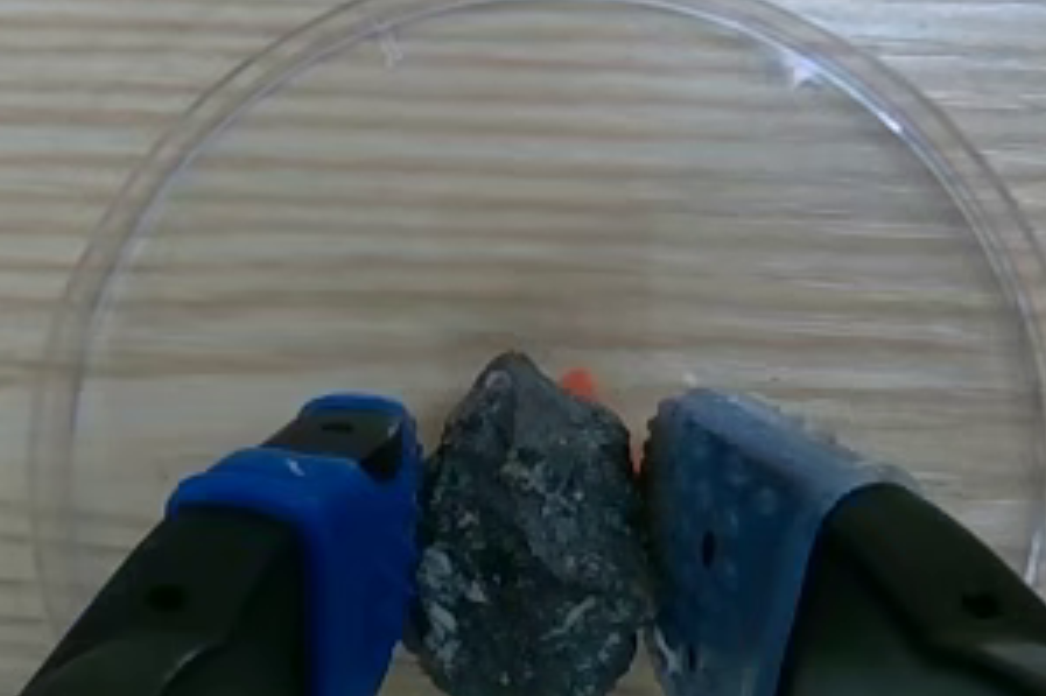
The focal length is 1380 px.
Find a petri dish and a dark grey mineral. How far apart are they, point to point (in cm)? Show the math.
Petri dish: at (624, 173), depth ≈ 12.3 cm
Dark grey mineral: at (529, 515), depth ≈ 13.3 cm
Offset across the image ≈ 3.2 cm
Depth offset = 13.3 − 12.3 = 1.0 cm
Straight-line distance = √(offset across the image² + depth offset²) = √(3.2² + 1.0²) = 3.4 cm
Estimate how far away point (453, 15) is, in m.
0.123
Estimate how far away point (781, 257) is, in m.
0.123
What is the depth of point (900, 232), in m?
0.122
